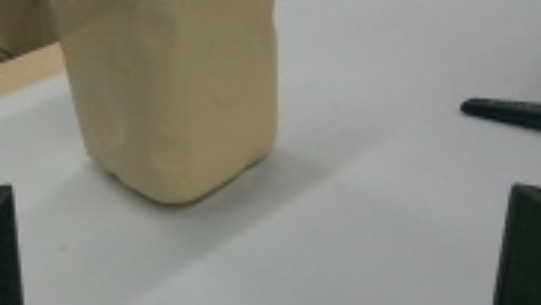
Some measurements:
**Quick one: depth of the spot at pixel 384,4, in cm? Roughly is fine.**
It's about 52 cm away.

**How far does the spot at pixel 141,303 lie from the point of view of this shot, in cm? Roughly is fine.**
It's 26 cm away.

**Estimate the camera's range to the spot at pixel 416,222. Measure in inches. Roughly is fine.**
12 in.

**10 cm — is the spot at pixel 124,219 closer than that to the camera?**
No.

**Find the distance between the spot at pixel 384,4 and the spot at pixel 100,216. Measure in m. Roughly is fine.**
Somewhere around 0.31 m.

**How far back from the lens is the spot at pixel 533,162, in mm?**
Around 335 mm.

